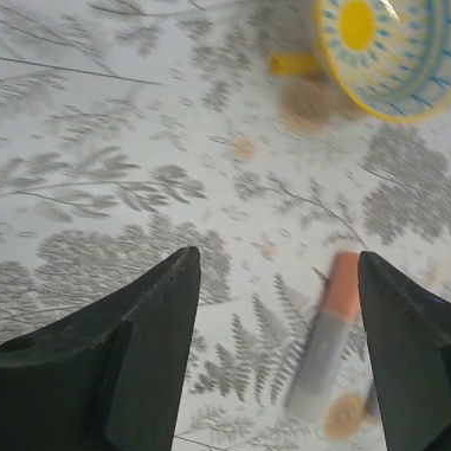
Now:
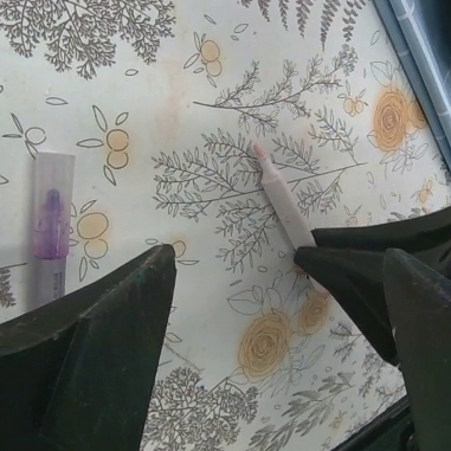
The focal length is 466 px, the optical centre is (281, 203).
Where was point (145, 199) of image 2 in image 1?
hidden
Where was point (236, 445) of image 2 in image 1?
out of view
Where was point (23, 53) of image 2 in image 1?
[414, 230]
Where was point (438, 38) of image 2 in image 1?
out of view
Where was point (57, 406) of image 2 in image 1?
on the gripper
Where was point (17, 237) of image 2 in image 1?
hidden
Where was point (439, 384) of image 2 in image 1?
on the gripper
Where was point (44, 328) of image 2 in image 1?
on the gripper
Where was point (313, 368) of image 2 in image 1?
out of view
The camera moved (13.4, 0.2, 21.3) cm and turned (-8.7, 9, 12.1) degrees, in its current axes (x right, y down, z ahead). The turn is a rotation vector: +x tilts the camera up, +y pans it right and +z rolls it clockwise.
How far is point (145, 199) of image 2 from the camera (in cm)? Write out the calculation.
Same point in image 1: hidden, so can't triangulate
Depth by eye ≈ 20.4 cm
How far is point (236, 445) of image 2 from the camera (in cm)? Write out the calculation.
Same point in image 1: out of view, so can't triangulate
Depth by eye ≈ 26.6 cm
